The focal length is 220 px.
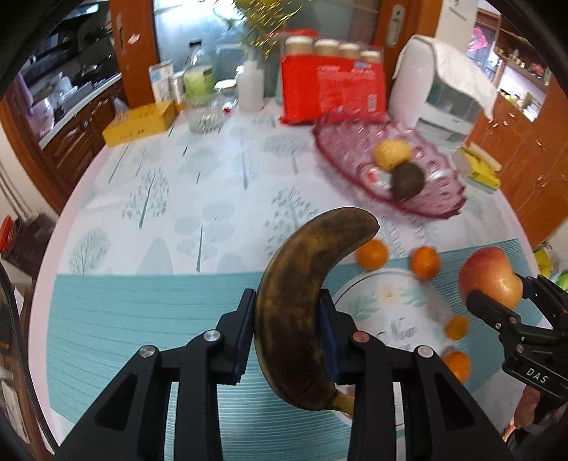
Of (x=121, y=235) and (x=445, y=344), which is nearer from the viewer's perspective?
(x=445, y=344)

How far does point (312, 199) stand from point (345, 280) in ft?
0.42

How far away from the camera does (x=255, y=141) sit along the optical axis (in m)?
0.39

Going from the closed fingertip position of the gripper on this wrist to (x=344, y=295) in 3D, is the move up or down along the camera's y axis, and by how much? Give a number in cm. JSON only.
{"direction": "down", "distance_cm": 2.9}

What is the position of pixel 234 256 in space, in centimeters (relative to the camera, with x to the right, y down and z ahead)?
(-5.7, 1.9, 25.5)

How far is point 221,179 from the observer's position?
1.061 feet

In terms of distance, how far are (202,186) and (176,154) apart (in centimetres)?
12.1

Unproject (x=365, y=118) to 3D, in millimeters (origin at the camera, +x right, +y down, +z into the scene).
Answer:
(165, -242, 363)

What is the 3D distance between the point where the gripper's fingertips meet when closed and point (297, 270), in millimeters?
30

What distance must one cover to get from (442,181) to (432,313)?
23.5cm

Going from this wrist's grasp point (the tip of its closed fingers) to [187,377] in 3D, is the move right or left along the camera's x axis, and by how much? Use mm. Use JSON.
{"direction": "left", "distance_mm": 30}

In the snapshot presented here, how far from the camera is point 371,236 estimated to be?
13.8 cm

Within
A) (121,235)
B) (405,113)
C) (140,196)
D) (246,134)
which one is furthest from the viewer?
(405,113)

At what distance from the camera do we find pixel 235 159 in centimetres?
35.2

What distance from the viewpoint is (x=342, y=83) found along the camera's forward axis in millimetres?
367

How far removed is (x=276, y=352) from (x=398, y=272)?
0.23 meters

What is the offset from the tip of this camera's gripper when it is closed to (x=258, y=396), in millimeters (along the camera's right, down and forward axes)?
(-23, 119, 44)

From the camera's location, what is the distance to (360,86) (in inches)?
15.12

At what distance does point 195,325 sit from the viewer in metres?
0.21

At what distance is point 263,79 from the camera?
16.07 inches

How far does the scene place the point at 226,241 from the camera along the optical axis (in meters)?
0.27

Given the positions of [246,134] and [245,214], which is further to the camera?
[246,134]

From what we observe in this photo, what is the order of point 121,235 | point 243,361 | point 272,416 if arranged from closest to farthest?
point 243,361, point 272,416, point 121,235

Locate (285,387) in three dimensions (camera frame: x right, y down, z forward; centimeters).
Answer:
(0.2, 7.0, 8.7)

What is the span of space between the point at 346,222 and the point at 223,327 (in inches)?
3.57

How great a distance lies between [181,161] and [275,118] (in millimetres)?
237

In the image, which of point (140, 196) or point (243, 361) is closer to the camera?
point (243, 361)
